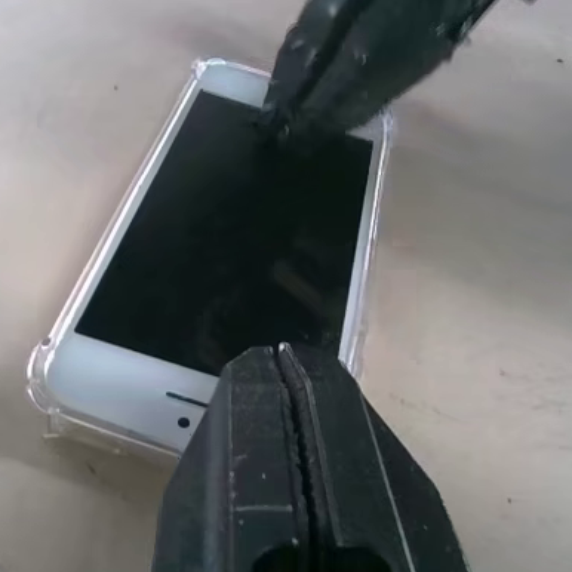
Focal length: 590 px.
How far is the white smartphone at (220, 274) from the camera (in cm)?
12.3
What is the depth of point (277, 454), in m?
0.066
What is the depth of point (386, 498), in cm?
6.1
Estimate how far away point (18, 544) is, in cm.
9.5
